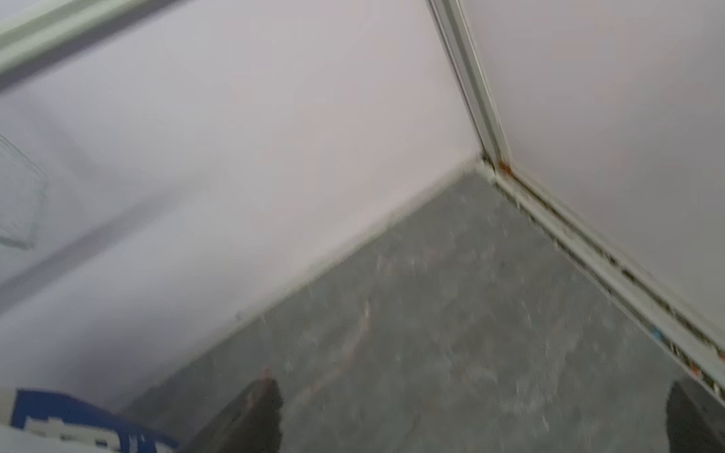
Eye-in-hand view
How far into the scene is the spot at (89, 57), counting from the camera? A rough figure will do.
Looks like 493 mm.
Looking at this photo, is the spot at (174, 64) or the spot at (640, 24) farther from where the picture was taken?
Farther: the spot at (174, 64)
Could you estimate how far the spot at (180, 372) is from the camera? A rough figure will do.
About 649 mm.
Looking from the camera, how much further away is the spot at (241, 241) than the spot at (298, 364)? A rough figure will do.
The spot at (241, 241) is farther by 92 mm.
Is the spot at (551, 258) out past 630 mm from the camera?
No
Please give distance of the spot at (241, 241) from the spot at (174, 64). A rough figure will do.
approx 228 mm
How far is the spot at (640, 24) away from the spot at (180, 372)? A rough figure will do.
About 625 mm apart.
